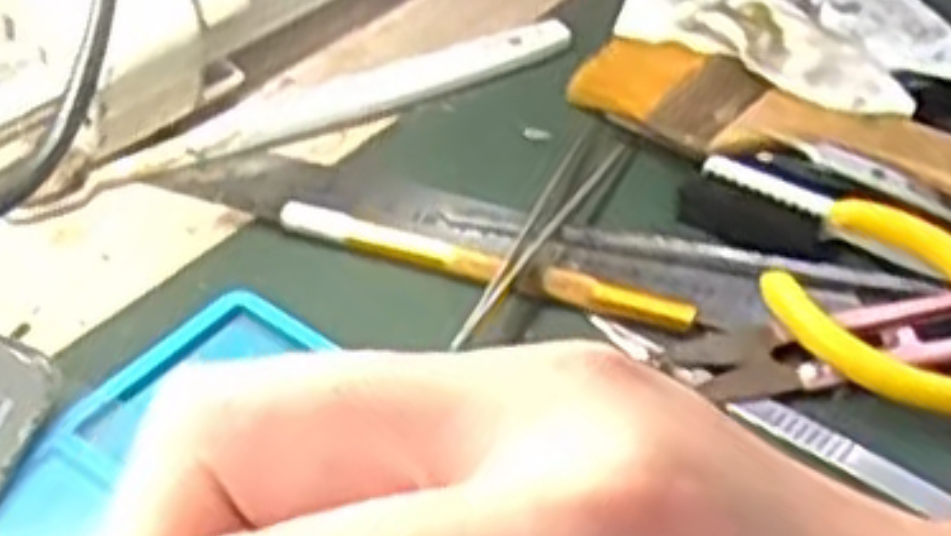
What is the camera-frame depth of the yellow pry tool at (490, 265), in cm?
40.5
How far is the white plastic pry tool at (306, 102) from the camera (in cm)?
45.2
